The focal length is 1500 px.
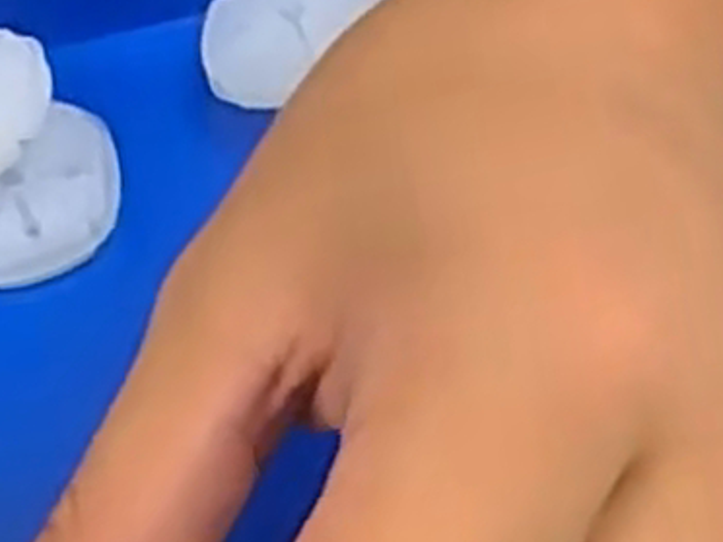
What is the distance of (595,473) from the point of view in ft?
0.49

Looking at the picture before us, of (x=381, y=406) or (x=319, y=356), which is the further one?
(x=319, y=356)

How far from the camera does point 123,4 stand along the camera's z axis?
0.954 feet

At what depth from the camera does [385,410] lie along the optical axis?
14.9 centimetres

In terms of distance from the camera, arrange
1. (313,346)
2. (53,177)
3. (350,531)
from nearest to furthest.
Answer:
(350,531) < (313,346) < (53,177)

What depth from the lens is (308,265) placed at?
0.586 feet

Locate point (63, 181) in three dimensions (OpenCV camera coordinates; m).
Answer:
(-0.055, -0.016, 0.273)

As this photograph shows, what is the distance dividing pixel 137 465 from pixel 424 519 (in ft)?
0.17

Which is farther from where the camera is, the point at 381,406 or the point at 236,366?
the point at 236,366

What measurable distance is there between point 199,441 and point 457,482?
0.160 feet

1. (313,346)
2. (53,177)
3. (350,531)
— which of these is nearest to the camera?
(350,531)

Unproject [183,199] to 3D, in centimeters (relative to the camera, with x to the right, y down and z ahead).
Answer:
(-3.4, -1.4, 28.5)

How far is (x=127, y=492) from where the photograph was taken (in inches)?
7.10

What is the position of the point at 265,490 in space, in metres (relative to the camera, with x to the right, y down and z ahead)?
(-0.012, 0.028, 0.189)

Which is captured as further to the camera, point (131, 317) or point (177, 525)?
point (131, 317)

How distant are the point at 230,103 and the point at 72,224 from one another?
38 millimetres

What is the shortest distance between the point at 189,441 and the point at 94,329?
10.8 centimetres

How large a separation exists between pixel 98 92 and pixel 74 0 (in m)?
0.02

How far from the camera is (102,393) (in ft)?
0.93

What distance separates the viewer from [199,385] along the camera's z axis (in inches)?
7.18

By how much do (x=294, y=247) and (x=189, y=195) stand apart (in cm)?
10.8

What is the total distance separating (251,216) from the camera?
188 mm

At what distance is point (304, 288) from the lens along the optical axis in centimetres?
17.8
